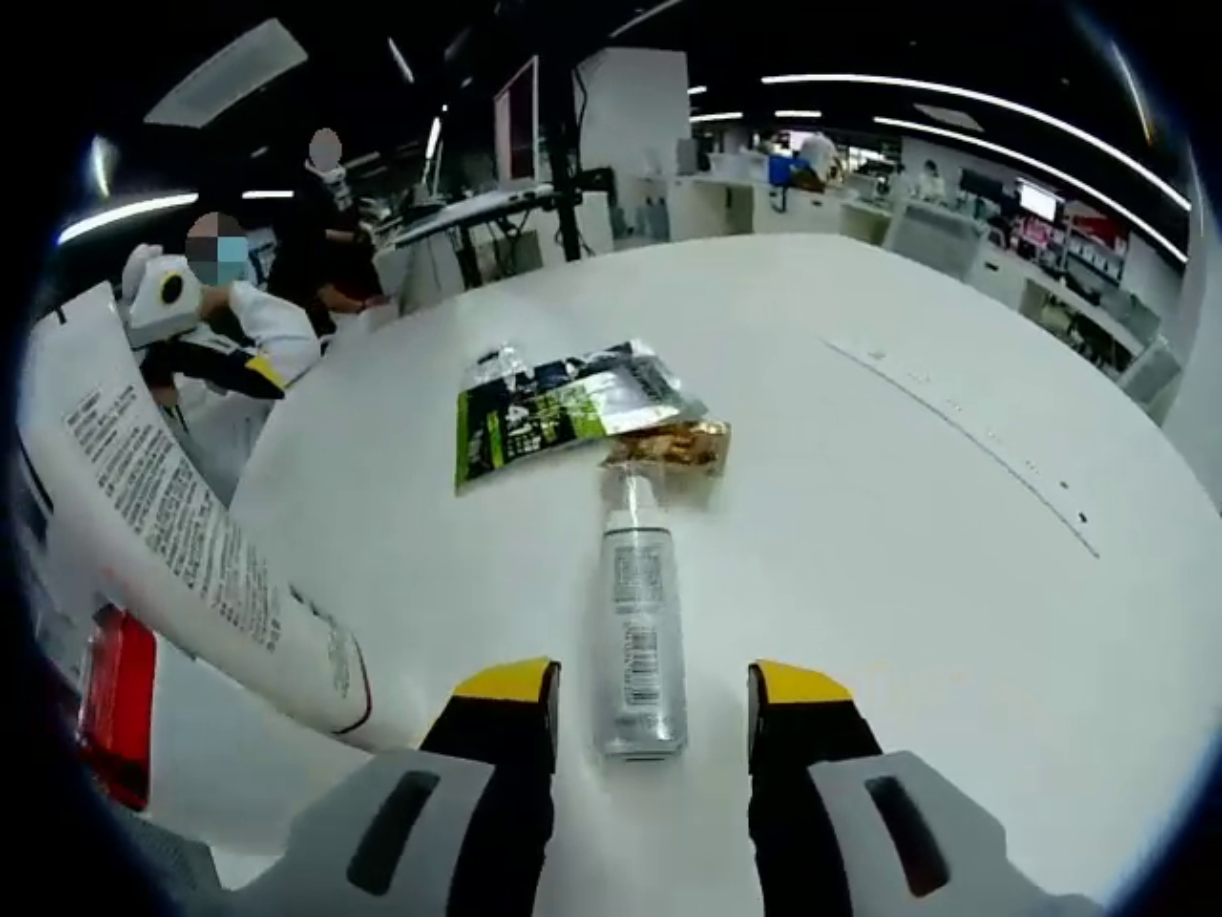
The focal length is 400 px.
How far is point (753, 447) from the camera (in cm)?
22.8
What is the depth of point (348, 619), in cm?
15.7
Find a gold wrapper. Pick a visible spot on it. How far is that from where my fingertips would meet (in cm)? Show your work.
Where the fingertips would meet: at (669, 638), depth ≈ 12.8 cm
Gold wrapper: at (690, 447), depth ≈ 21.7 cm
Ahead = object depth − fingertip depth = 21.7 − 12.8 = 8.9 cm
Right of the fingertips ≈ 1.8 cm
Down from the fingertips ≈ -7.0 cm
Distance = √(ahead² + right² + down²) = √(8.9² + 1.8² + (-7.0)²) = 11.5 cm
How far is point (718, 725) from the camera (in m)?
0.124
